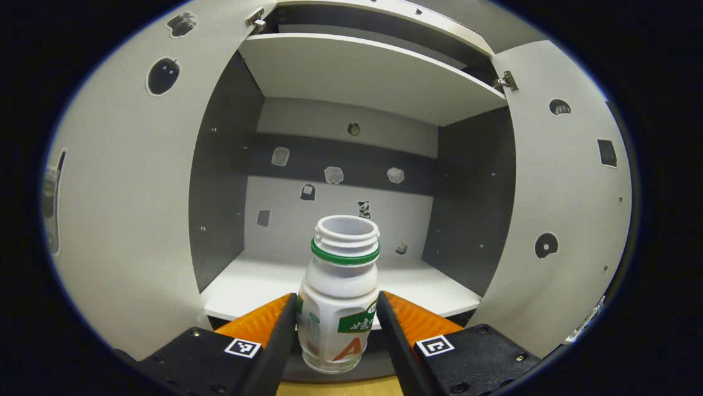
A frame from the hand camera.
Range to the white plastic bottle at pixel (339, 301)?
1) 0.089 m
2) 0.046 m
1
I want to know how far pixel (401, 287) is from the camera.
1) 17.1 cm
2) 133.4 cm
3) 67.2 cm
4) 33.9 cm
4
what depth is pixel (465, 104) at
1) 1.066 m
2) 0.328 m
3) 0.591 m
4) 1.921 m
2
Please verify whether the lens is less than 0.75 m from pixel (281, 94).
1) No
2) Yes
2
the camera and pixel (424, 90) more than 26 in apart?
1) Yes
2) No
2
